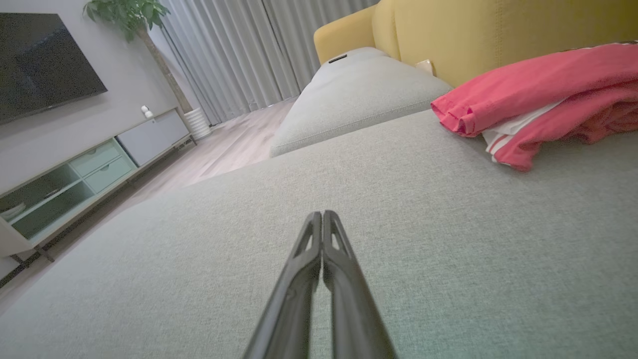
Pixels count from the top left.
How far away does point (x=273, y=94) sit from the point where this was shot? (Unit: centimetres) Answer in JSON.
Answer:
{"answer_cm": 375}
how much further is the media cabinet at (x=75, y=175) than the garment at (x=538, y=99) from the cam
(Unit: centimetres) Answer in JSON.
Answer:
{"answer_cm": 154}
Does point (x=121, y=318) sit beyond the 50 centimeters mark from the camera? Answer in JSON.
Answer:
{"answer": false}
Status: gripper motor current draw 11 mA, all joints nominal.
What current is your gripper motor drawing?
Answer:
My gripper motor is drawing 11 mA.
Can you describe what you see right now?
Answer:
I see a living room from a grey sofa with a yellow backrest and a red garment on it, with a TV, a low cabinet, a potted plant and grey curtains in the background.
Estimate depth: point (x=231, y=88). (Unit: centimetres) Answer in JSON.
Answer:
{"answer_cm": 375}
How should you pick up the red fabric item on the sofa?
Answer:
Pinch a fold gently and lift slowly.
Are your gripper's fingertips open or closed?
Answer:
Closed, or nearly so.
